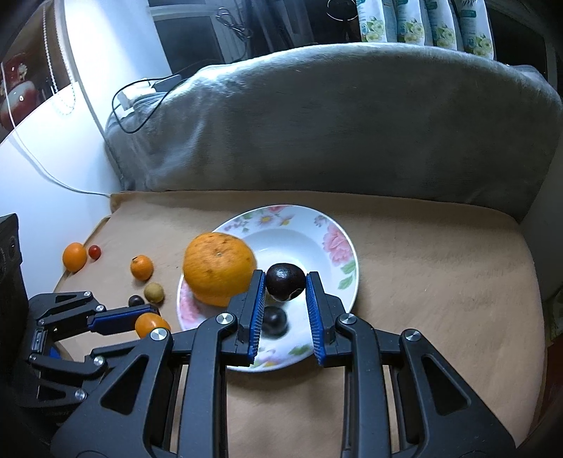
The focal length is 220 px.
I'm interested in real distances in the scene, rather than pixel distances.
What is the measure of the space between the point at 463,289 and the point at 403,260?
0.073m

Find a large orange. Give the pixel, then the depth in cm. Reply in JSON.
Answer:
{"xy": [219, 272], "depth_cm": 17.3}

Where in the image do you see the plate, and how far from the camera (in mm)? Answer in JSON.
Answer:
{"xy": [337, 239], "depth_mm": 199}

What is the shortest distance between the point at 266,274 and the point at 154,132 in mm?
323

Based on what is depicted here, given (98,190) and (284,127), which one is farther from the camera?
(98,190)

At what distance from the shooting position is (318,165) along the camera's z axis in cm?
24.6

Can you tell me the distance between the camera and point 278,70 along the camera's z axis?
179 mm

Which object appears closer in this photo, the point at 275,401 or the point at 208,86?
the point at 275,401

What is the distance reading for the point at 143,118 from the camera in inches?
11.18

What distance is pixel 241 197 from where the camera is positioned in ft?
1.024

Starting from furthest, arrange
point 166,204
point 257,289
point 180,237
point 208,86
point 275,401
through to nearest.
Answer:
point 166,204, point 180,237, point 208,86, point 275,401, point 257,289

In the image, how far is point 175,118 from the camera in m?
0.266

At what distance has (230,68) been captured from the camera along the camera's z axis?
204 mm

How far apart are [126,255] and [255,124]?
31.8 cm

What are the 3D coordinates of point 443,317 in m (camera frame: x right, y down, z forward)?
(0.142, 0.083, 0.139)

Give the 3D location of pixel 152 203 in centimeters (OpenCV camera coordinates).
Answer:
(-28.3, -4.3, 41.3)

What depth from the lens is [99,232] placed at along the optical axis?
1.358 ft

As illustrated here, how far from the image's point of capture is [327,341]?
0.231 ft

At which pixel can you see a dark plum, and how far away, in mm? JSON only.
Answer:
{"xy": [284, 282], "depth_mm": 115}
